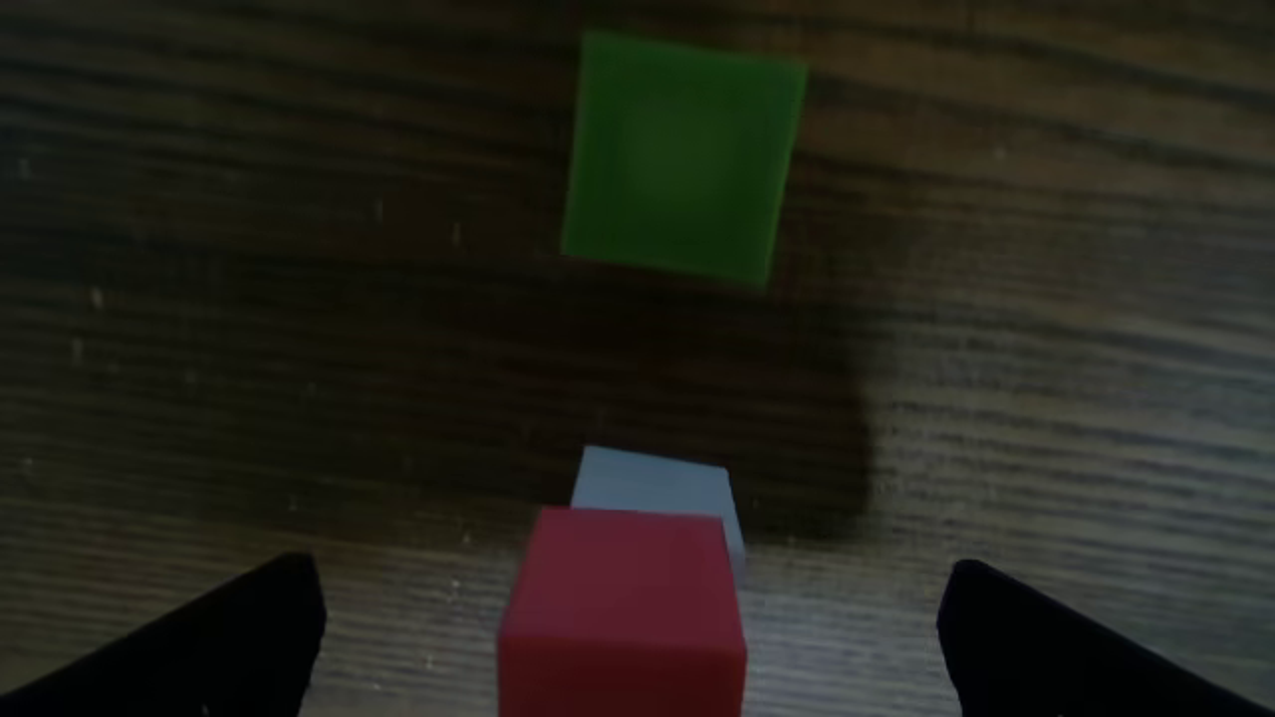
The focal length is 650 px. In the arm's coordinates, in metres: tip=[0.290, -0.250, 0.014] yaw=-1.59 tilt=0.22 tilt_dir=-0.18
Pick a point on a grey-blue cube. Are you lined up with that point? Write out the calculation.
Grey-blue cube: pixel (658, 488)
Where the gripper would land: (628, 523)
Offset right in the picture ≈ 0.005 m
Offset up in the picture ≈ 0.010 m
Picture right, in the arm's axes = (cos(yaw), sin(yaw)) = (cos(-1.59), sin(-1.59)) = (-0.019, -1.000)
Picture up, in the arm's axes = (-sin(yaw), cos(yaw)) = (1.000, -0.019)
Move = offset right · picture right + offset up · picture up = 0.005 · (-0.019, -1.000) + 0.010 · (1.000, -0.019) = (0.010, -0.005) m
New position = tip + move = (0.290, -0.250) + (0.010, -0.005) = (0.300, -0.255) m
Distance to move = √(0.010² + (-0.005)²) = 0.011 m
Lined up (within 0.02 m)? 0.011 < 0.02, so yes
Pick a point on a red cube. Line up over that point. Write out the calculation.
Red cube: pixel (622, 638)
Where the gripper would land: (628, 523)
Offset right in the picture ≈ 0.000 m
Offset up in the picture ≈ 0.015 m (as if seen from straight overhead; perspective puts the point's pixel below the landing spot)
Picture right, in the arm's axes = (cos(yaw), sin(yaw)) = (cos(-1.59), sin(-1.59)) = (-0.019, -1.000)
Picture up, in the arm's axes = (-sin(yaw), cos(yaw)) = (1.000, -0.019)
Move = offset right · picture right + offset up · picture up = 0.000 · (-0.019, -1.000) + 0.015 · (1.000, -0.019) = (0.015, 0.000) m
New position = tip + move = (0.290, -0.250) + (0.015, 0.000) = (0.305, -0.250) m
Distance to move = √(0.015² + 0.000²) = 0.015 m
Already lined up (within 0.02 m)? 0.015 < 0.02, so yes
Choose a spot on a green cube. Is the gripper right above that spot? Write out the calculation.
Green cube: pixel (684, 154)
Where the gripper would land: (628, 523)
Offset right in the picture ≈ 0.007 m
Offset up in the picture ≈ 0.063 m
Picture right, in the arm's axes = (cos(yaw), sin(yaw)) = (cos(-1.59), sin(-1.59)) = (-0.019, -1.000)
Picture up, in the arm's axes = (-sin(yaw), cos(yaw)) = (1.000, -0.019)
Move = offset right · picture right + offset up · picture up = 0.007 · (-0.019, -1.000) + 0.063 · (1.000, -0.019) = (0.063, -0.008) m
New position = tip + move = (0.290, -0.250) + (0.063, -0.008) = (0.353, -0.258) m
Distance to move = √(0.063² + (-0.008)²) = 0.064 m
Lined up (within 0.02 m)? 0.064 ≥ 0.02, so no
